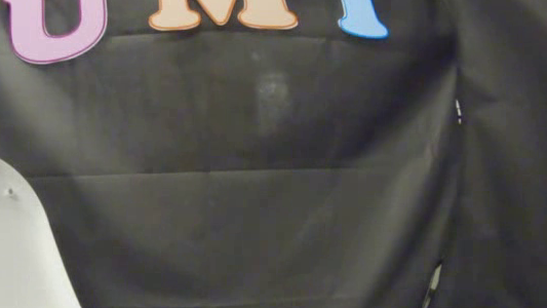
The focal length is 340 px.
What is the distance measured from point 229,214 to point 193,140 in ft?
0.70

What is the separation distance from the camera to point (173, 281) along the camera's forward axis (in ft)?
2.35

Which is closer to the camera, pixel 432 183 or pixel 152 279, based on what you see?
pixel 152 279

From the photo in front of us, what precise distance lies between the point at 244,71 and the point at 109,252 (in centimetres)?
58.0

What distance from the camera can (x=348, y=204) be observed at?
862 millimetres

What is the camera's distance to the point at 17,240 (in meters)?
0.42

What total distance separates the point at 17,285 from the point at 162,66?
0.60 m

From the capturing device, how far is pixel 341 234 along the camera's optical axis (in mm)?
851

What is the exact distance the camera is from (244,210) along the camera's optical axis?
30.57 inches

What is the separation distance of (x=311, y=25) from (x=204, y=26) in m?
0.27

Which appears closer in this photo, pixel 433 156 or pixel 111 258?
pixel 111 258

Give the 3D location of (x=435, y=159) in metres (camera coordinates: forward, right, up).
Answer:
(0.950, 0.504, 0.005)

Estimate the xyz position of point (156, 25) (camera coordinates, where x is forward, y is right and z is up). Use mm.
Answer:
(686, -236, 347)

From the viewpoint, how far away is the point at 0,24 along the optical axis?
60.4 cm

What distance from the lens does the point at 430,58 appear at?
934 mm

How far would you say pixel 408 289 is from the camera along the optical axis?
0.91 m

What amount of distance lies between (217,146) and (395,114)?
0.51 meters

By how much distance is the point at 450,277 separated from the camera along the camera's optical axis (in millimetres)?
993

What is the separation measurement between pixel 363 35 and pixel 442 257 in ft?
2.62

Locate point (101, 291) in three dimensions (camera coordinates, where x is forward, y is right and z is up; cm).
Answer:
(66.2, -40.2, -37.4)

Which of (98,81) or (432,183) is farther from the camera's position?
(432,183)
